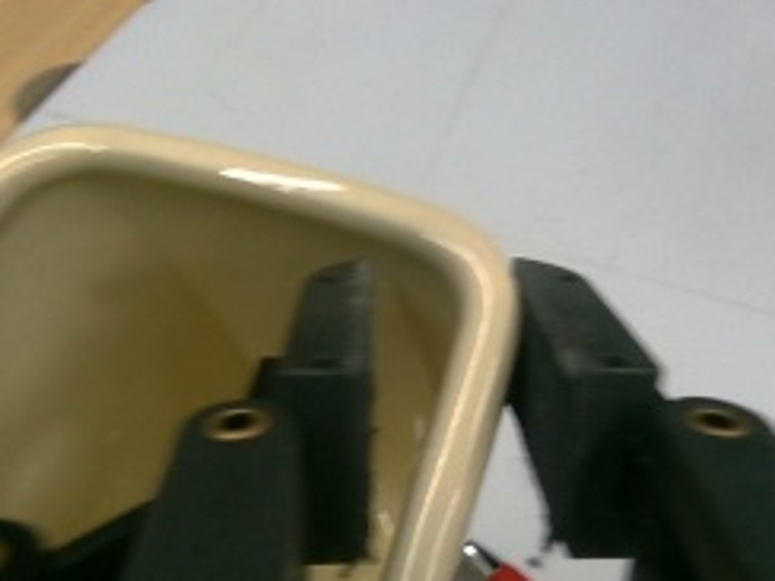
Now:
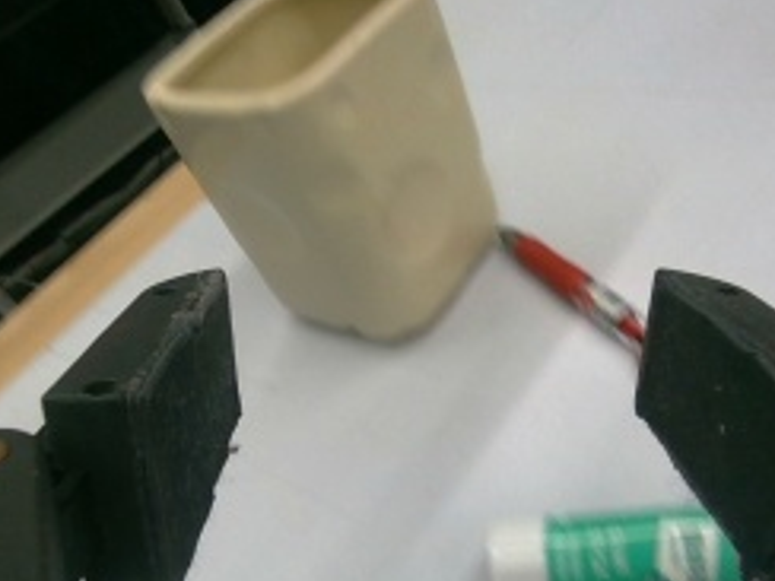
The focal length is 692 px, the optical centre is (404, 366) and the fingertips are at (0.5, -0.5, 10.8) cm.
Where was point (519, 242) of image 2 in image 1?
[490, 573]
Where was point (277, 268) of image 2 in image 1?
out of view
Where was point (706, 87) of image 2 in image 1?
[652, 270]
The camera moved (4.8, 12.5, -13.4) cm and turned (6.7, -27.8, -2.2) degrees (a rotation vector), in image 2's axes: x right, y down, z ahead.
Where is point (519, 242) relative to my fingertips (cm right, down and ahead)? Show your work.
Match in image 1: (490, 573)
Lens distortion: small
Without the rotation = (490, 573) rotated by (-6.7, 27.8, 2.2) degrees = (889, 734)
Parallax in y = 734 - 242 = 492 px
Pixels from centre = 734 - 366 = 368 px
Depth = (focal length * move down - pixels from centre * move ahead) / parallax = (692 * 12.5 - 368 * (-13.4)) / 492 = (8650 - (-4931.2)) / 492 = 13581.2 / 492 = 27.6 cm
Right of the camera = (x - centre x) * depth / focal length = (519 - 404) * 27.6 / 692 = 4.6 cm
Down from the camera = (y - centre y) * depth / focal length = (242 - 366) * 27.6 / 692 = -4.9 cm
Offset = (right, down, depth) - fingertips = (4.6, -4.9, 27.6) - (0.5, -0.5, 10.8) = (4.1, -4.4, 16.8) cm
Is that point where the fingertips would close? no
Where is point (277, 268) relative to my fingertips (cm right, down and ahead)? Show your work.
Match in image 1: out of view, so can't triangulate
Depth ~ 26.0 cm
Right of the camera = (x - centre x) * depth / focal length = (277 - 404) * 26.0 / 692 = -4.8 cm
Down from the camera = (y - centre y) * depth / focal length = (268 - 366) * 26.0 / 692 = -3.7 cm
Offset = (right, down, depth) - fingertips = (-4.8, -3.7, 26.0) - (0.5, -0.5, 10.8) = (-5.3, -3.2, 15.2) cm
Is that point where the fingertips would close? no
